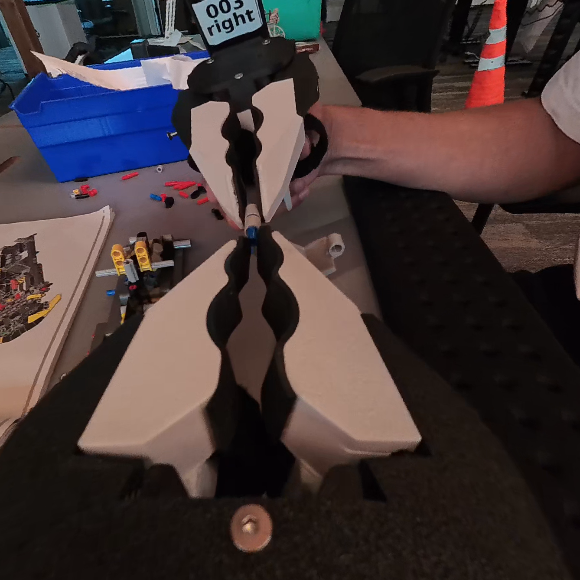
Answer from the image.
### Find the depth of the surface at <37, 122>. Use cm. Answer in a sentence.
The picture puts the surface at <37, 122> at a depth of 39.1cm.

### Could you estimate how far the surface at <290, 255> is from the camera? Use cm. Answer in a sentence.
As far as I can tell, the surface at <290, 255> is 12.0cm from the camera.

### How far back from the lens is the surface at <179, 76>? Use cm. Answer in a sentence.
The surface at <179, 76> sits 40.0cm from the camera.

### Is the gap between the camera and the surface at <409, 102> smaller than 70cm?
No.

